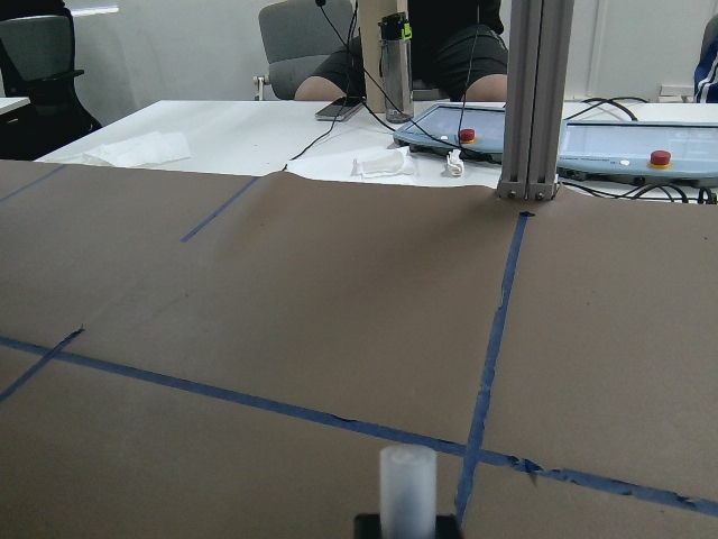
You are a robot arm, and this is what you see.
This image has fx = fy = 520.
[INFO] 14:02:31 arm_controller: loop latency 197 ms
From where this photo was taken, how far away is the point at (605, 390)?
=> About 15.4in
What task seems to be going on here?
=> No clear task is under way; the gripper is just over a mostly empty, taped work surface.
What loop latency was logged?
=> 197 ms
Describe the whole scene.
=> A brown-covered work surface marked with strips of blue tape fills most of the view, with a whitish gripper tip at the bottom edge. Behind it are a metal post, a white table with cables, crumpled white tissues and light blue devices with red buttons. A person in dark shorts sits at the far side, and there are office chairs in the background.
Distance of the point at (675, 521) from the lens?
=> About 12.0in
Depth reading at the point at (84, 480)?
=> About 14.8in
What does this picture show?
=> It shows a brown surface with blue tape lines in front of a white table holding cables and devices, with a seated person partly visible behind it.
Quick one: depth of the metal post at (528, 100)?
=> About 22.5in
